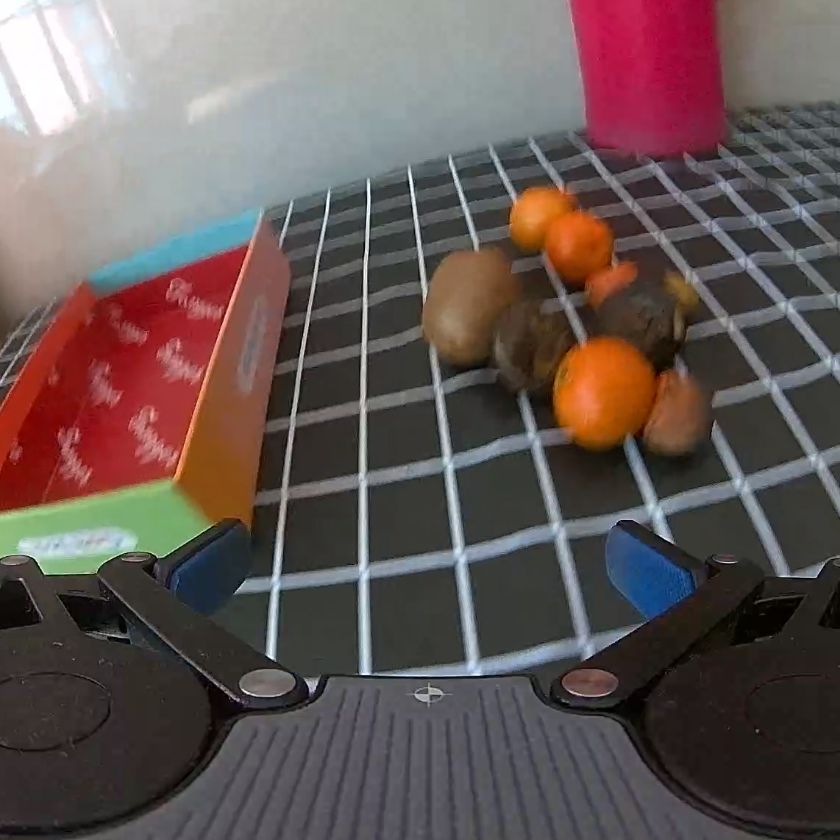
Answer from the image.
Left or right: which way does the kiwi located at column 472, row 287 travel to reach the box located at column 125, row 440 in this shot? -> left
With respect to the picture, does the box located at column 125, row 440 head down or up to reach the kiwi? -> up
